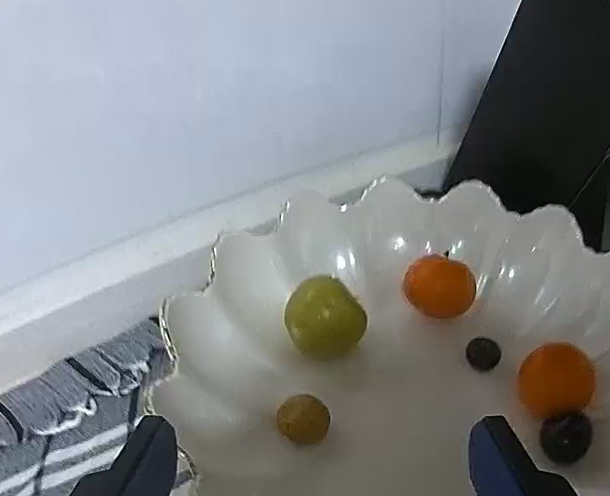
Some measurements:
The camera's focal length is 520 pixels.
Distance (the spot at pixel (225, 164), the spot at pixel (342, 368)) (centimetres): 16.2
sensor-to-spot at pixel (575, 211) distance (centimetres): 31.4
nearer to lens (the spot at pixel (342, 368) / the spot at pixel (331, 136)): spot at pixel (342, 368)
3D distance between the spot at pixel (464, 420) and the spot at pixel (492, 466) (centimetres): 18.2
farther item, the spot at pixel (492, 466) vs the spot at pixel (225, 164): spot at pixel (225, 164)
